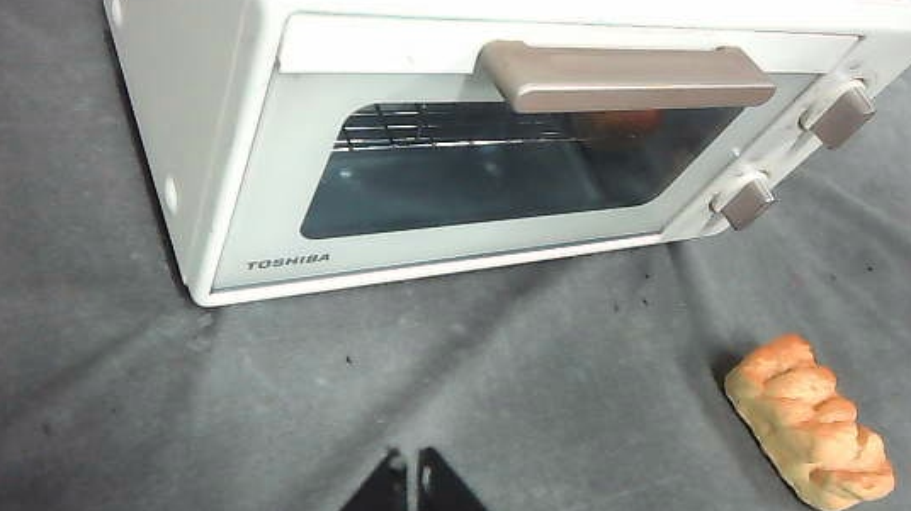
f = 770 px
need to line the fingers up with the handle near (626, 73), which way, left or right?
right
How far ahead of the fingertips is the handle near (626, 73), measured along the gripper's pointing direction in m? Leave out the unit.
0.192
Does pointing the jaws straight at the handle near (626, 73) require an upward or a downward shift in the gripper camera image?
up
